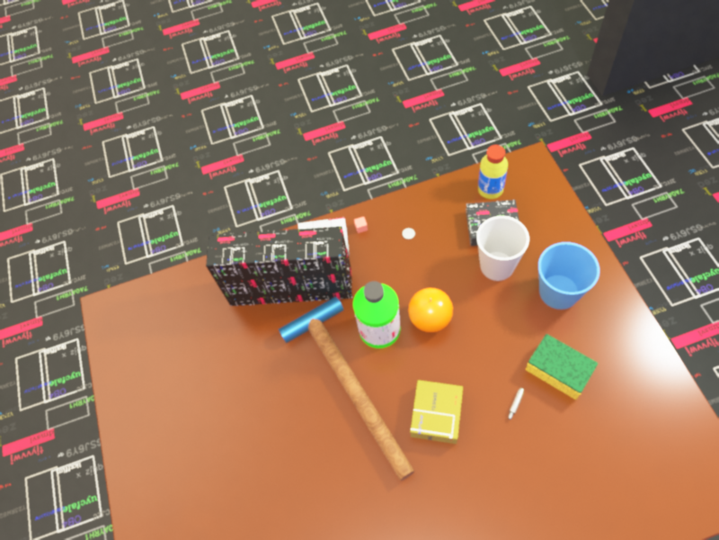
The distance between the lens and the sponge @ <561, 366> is 98.0 centimeters.
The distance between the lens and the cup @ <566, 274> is 108.2 centimeters.
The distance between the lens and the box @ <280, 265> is 100.2 centimeters.
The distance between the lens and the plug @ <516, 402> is 98.7 centimeters.
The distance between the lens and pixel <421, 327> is 103.0 centimeters.
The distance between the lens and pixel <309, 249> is 99.2 centimeters.
